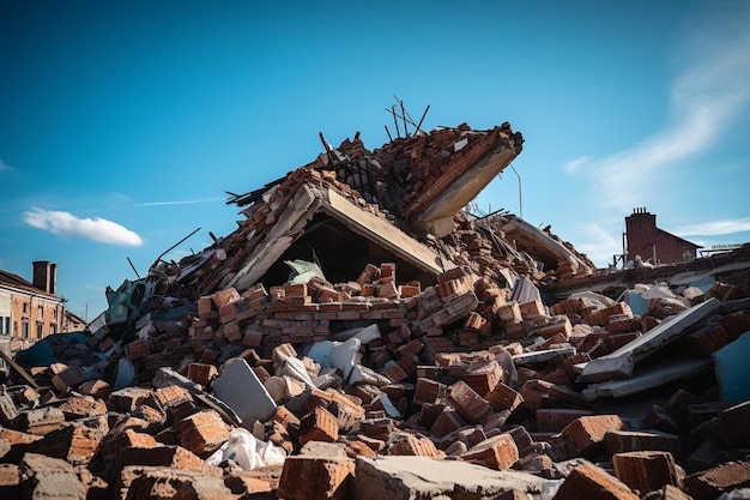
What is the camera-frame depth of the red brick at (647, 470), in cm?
269.3
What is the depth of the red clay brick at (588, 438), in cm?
352.1
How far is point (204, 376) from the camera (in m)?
5.391
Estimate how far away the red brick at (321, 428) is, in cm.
387.9
